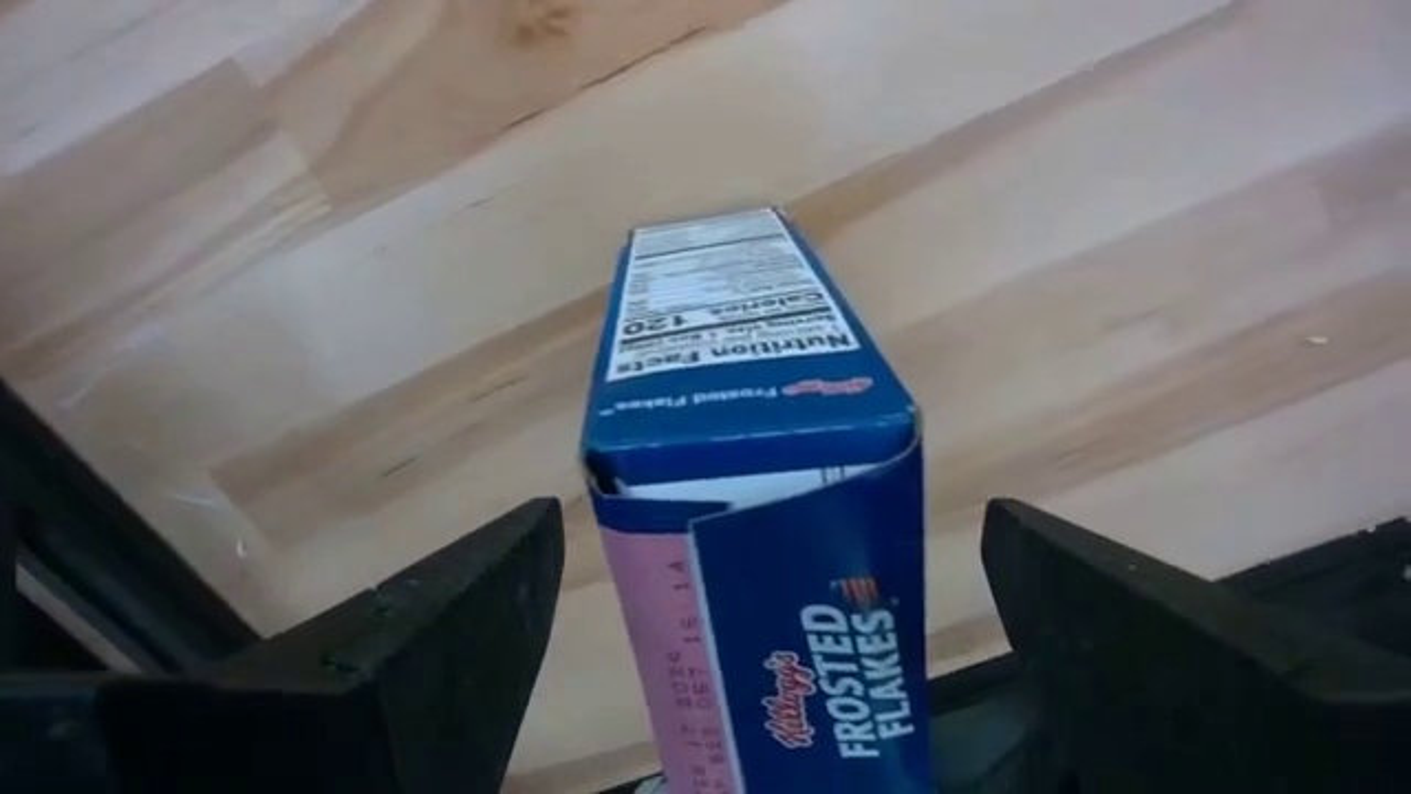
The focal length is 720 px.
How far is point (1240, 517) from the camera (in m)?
0.25
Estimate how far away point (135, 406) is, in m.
0.20
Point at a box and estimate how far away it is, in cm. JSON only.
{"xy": [752, 426], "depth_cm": 8.5}
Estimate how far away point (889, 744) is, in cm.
10.2
